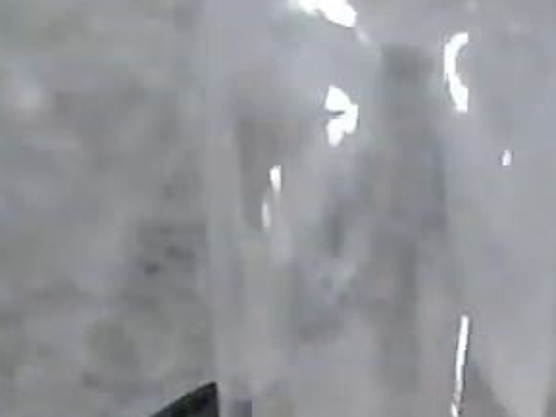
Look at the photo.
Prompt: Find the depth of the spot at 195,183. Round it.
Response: About 13 centimeters from the camera.

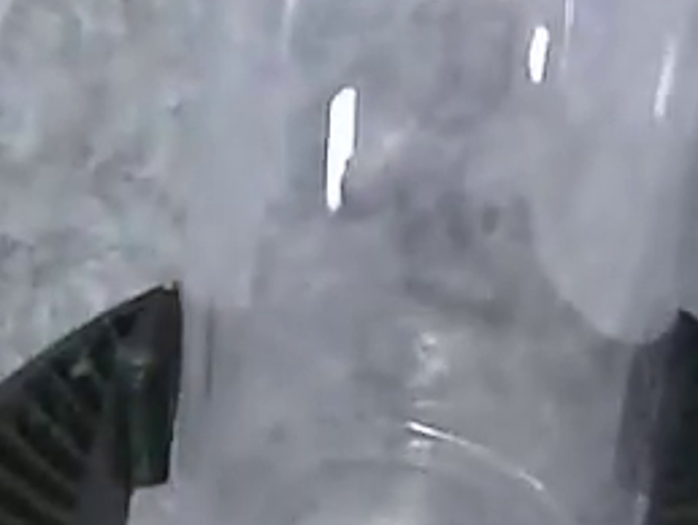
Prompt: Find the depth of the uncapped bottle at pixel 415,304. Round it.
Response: About 13 centimeters from the camera.

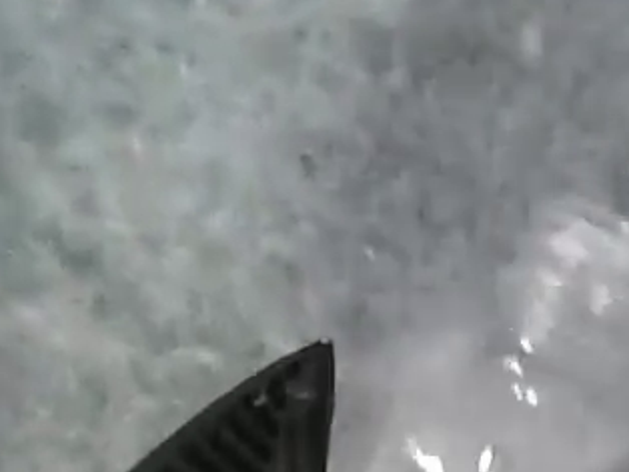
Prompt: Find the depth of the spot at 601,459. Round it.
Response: About 14 centimeters from the camera.

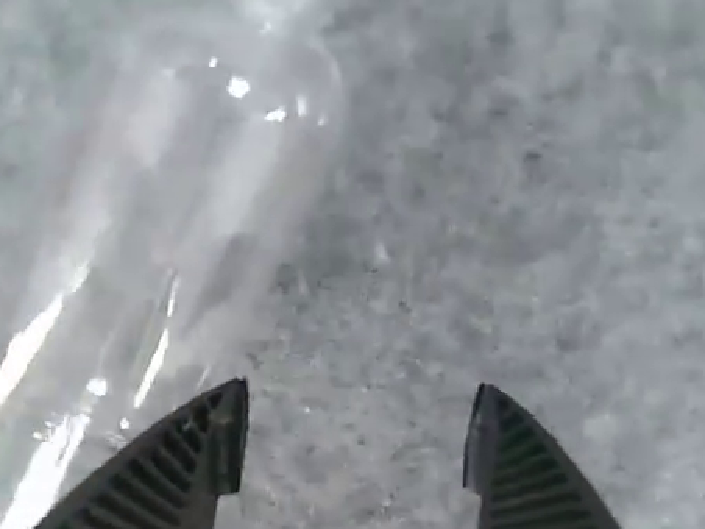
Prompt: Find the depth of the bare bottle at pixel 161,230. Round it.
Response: About 14 centimeters from the camera.

